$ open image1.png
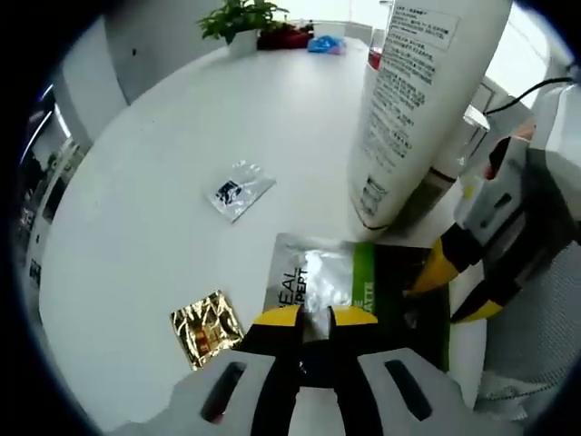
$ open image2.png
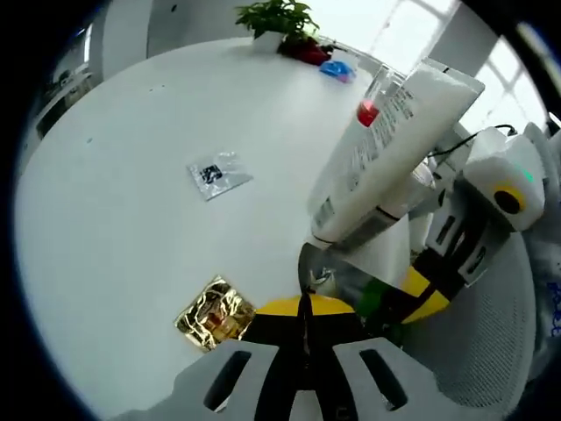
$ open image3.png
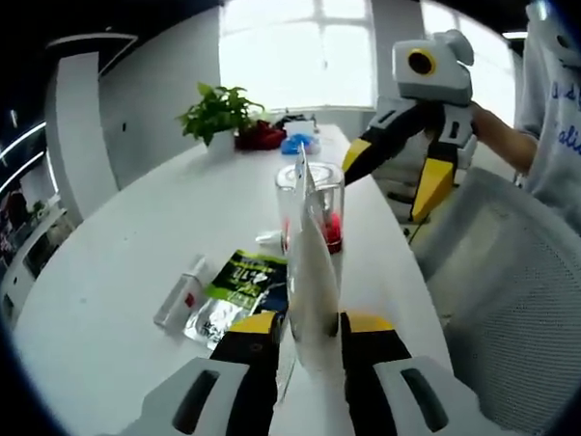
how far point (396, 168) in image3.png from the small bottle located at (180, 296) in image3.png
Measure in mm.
That's roughly 1397 mm.
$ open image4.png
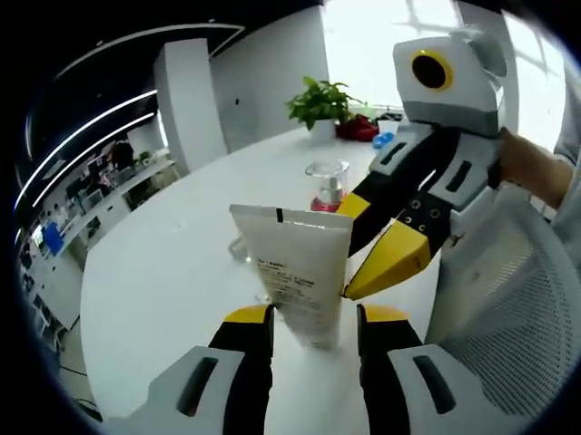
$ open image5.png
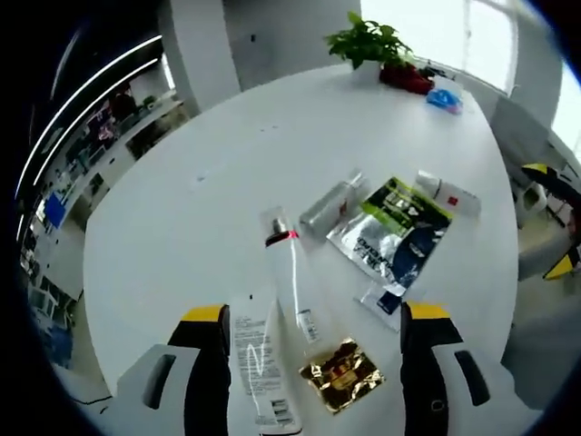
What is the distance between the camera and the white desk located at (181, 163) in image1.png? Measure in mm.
211 mm or so.
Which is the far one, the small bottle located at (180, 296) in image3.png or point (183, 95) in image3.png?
Point (183, 95) in image3.png lies farther out.
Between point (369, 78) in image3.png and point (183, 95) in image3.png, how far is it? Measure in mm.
Looks like 2076 mm.
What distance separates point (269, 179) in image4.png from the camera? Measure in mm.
Maybe 612 mm.
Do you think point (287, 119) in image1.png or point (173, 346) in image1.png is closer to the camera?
Point (173, 346) in image1.png is nearer.
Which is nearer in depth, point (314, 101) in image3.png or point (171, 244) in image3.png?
Pretty sure it's point (171, 244) in image3.png.
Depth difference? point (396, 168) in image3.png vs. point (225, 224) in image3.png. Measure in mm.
My estimate is 836 mm.
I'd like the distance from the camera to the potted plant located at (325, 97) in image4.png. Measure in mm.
About 827 mm.
